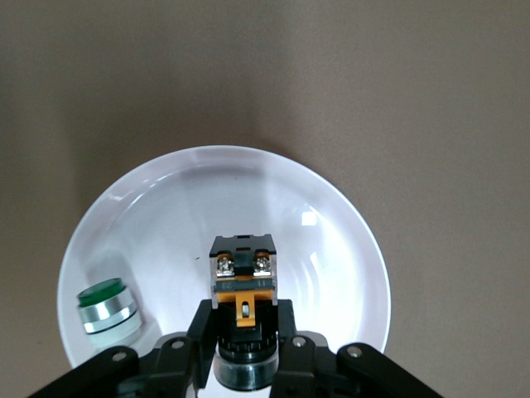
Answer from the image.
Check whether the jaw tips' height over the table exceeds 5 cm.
no
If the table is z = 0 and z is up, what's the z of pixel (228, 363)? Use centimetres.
around 5.9 cm
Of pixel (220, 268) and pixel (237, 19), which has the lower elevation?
pixel (237, 19)
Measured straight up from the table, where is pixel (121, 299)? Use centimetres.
around 2.2 cm
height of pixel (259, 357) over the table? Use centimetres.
around 5.9 cm
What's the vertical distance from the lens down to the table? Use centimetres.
around 18.6 cm
